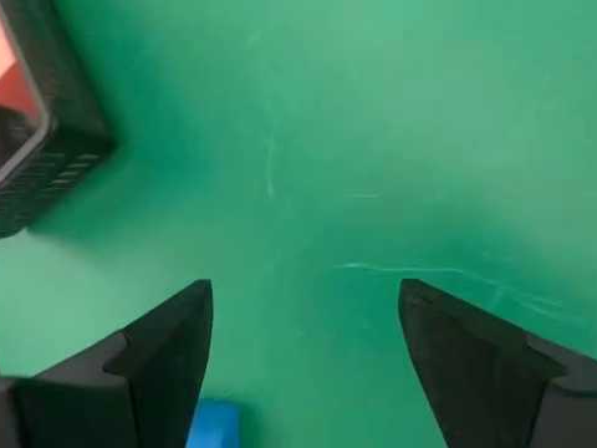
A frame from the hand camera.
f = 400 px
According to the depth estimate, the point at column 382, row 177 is 6 inches from the camera.
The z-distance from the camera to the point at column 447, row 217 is 6 inches.
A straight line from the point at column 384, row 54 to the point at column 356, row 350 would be 4 inches long.
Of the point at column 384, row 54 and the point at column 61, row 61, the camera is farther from the point at column 61, row 61.
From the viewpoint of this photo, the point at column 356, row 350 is 6 inches away.
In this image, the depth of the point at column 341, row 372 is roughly 6 inches.
